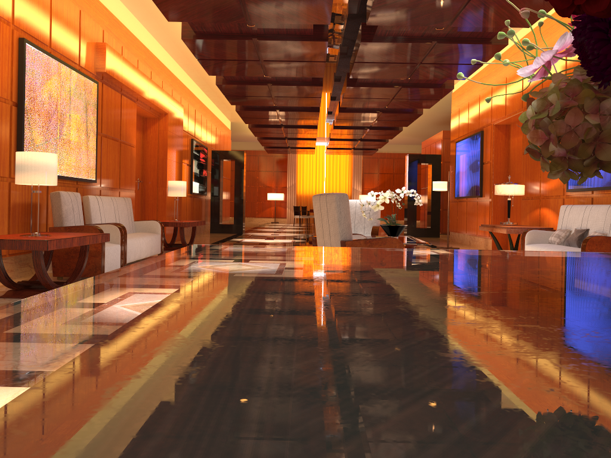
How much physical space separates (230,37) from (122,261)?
3629mm

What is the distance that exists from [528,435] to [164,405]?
0.16 m

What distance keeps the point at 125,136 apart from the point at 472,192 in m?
7.60

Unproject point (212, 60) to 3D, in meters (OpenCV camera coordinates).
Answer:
(-1.57, -2.48, 8.91)

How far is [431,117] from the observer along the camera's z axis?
19.2 meters

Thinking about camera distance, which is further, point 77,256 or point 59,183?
point 59,183

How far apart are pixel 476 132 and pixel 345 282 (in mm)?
12157

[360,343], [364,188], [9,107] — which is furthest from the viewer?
[364,188]

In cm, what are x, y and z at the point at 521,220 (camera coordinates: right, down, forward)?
(384, 23, 942)

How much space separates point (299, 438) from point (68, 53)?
7.53m

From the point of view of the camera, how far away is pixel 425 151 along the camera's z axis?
20.4m

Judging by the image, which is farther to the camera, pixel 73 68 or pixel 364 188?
pixel 364 188

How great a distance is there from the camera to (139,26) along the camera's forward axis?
9683 mm

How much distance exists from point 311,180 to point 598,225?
21319mm

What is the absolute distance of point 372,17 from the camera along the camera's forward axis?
6.76 meters

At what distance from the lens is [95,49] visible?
25.0 feet

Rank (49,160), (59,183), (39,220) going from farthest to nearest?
1. (59,183)
2. (39,220)
3. (49,160)

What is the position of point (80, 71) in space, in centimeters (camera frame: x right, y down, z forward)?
(-298, -180, 699)

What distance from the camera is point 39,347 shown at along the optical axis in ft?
1.10

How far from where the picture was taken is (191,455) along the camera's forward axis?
0.19 m

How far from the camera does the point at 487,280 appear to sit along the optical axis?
27.6 inches

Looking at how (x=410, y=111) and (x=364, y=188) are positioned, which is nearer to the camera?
(x=410, y=111)

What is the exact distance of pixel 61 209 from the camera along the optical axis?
18.8ft
